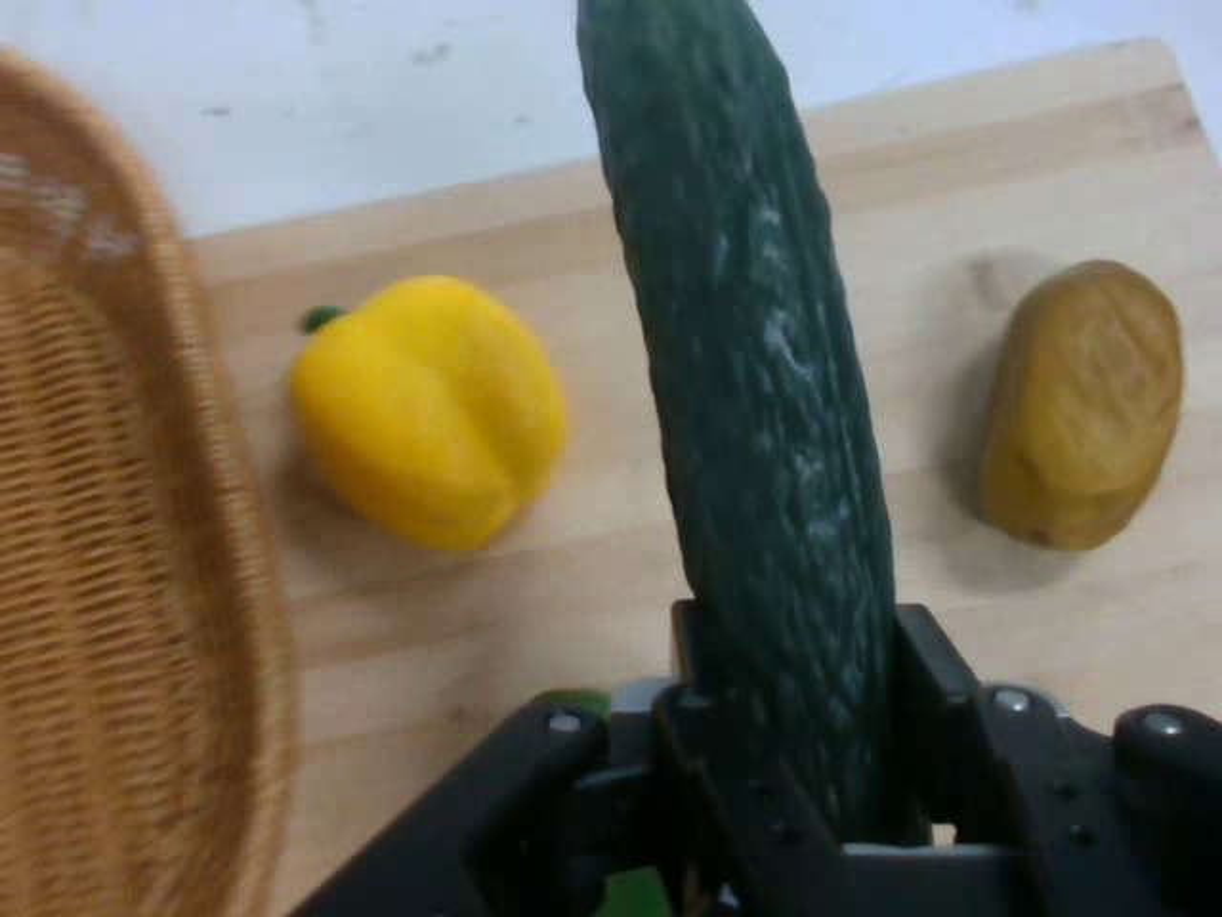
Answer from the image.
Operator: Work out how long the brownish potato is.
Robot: It's 8.7 cm long.
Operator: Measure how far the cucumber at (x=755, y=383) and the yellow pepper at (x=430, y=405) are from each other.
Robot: Best guess: 18.8 cm.
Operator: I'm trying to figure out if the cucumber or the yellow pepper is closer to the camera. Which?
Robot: The cucumber is the nearer one.
